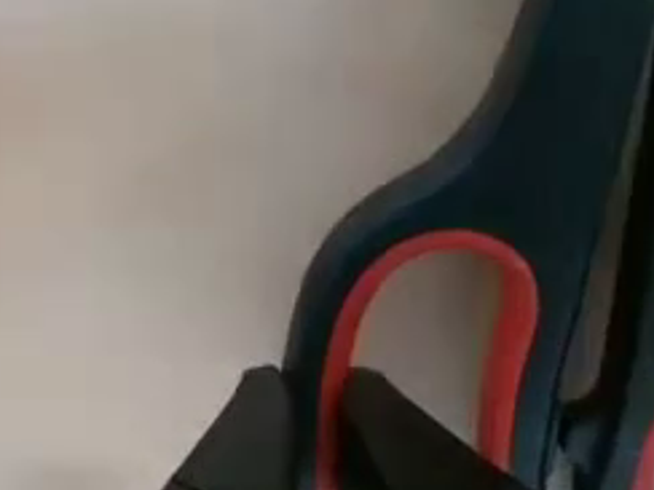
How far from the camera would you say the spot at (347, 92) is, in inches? Estimated at 4.3 inches.
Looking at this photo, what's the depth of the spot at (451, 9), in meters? Close to 0.105 meters.
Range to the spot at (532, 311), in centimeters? Maybe 10.3 centimeters.
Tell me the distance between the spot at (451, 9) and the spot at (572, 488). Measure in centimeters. 6.1 centimeters or so.
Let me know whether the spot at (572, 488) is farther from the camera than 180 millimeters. no
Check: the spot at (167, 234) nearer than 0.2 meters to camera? yes
